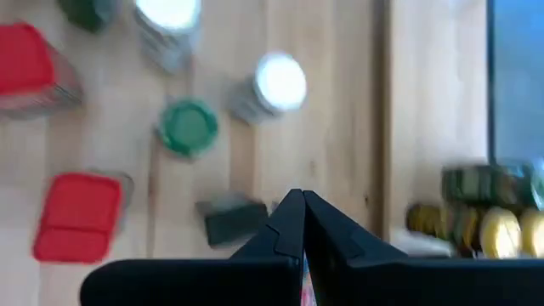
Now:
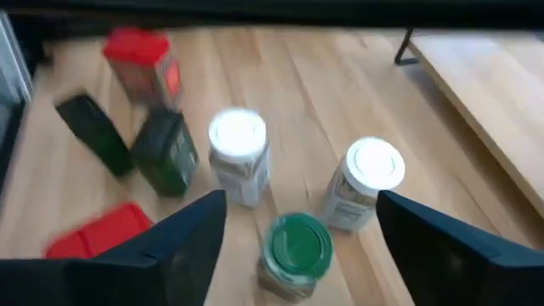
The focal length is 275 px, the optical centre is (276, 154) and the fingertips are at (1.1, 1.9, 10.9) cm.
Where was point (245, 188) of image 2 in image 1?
[165, 55]
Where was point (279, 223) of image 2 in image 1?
[180, 106]
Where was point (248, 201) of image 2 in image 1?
[166, 65]
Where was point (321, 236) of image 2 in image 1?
[212, 120]
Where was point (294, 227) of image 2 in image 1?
[192, 111]
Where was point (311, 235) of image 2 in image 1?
[203, 121]
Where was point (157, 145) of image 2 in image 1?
out of view
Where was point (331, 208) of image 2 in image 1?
[237, 103]
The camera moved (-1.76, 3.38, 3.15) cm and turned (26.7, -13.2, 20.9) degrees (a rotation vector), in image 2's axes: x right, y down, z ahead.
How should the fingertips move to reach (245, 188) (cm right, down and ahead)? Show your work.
In image 1: (165, 55)
Lens distortion: small
Corrected for the turn = (165, 55) rotated by (-26.7, 13.2, -20.9) degrees = (232, 218)
Shift in y = 218 - 188 = 30 px
Pixels from centre = 218 - 154 = 64 px
Depth = (focal length * move down - pixels from centre * move ahead) / shift = (275 * 3.38 - 64 * 3.15) / 30 = (929.5 - 201.6) / 30 = 727.9 / 30 = 24.3 cm
Right of the camera = (x - centre x) * depth / focal length = (245 - 276) * 24.3 / 275 = -2.7 cm
Down from the camera = (y - centre y) * depth / focal length = (188 - 154) * 24.3 / 275 = 3.0 cm
Offset = (right, down, depth) - fingertips = (-2.7, 3.0, 24.3) - (1.1, 1.9, 10.9) = (-3.8, 1.1, 13.4) cm
Would closing now pinch that exact spot? no
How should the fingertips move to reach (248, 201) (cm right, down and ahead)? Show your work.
In image 1: (166, 65)
Lens distortion: small
Corrected for the turn = (166, 65) rotated by (-26.7, 13.2, -20.9) degrees = (235, 226)
Shift in y = 226 - 201 = 25 px
Pixels from centre = 226 - 154 = 72 px
Depth = (focal length * move down - pixels from centre * move ahead) / shift = (275 * 3.38 - 72 * 3.15) / 25 = (929.5 - 226.8) / 25 = 702.7 / 25 = 28.1 cm
Right of the camera = (x - centre x) * depth / focal length = (248 - 276) * 28.1 / 275 = -2.9 cm
Down from the camera = (y - centre y) * depth / focal length = (201 - 154) * 28.1 / 275 = 4.8 cm
Offset = (right, down, depth) - fingertips = (-2.9, 4.8, 28.1) - (1.1, 1.9, 10.9) = (-4.0, 2.9, 17.2) cm
Would closing now pinch that exact spot? no
